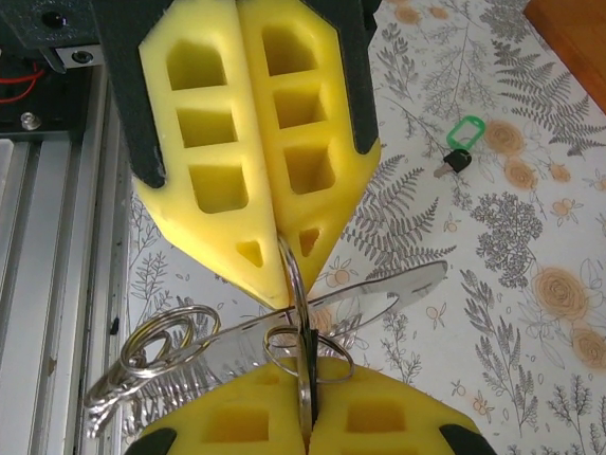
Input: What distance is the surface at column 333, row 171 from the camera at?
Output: 3.4 inches
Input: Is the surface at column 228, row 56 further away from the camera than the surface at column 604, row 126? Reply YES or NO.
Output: NO
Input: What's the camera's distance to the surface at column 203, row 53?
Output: 3.1 inches
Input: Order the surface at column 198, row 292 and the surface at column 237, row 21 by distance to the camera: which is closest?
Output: the surface at column 237, row 21
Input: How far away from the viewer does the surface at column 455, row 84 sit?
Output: 15.7 inches
